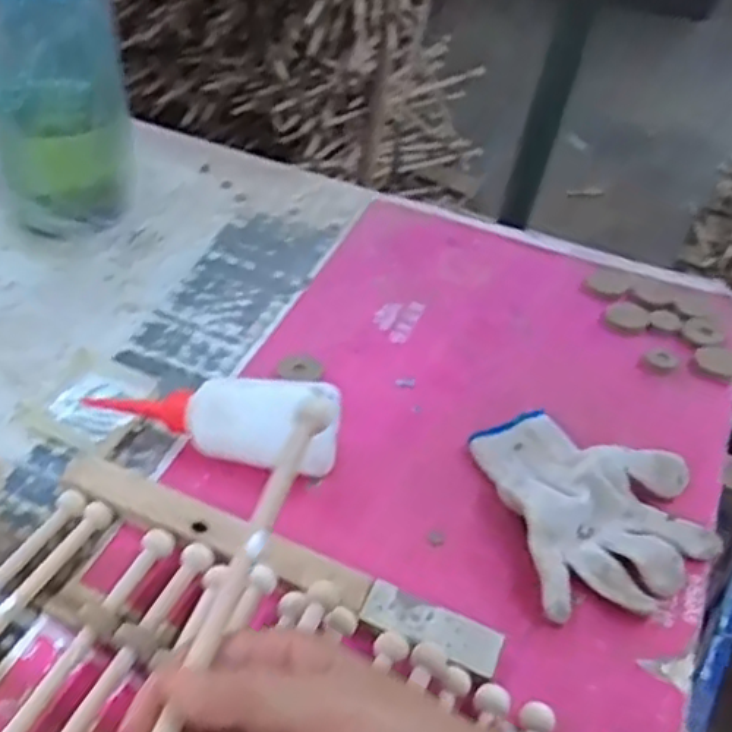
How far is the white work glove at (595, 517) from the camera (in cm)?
57.2
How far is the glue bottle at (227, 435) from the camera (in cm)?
58.5
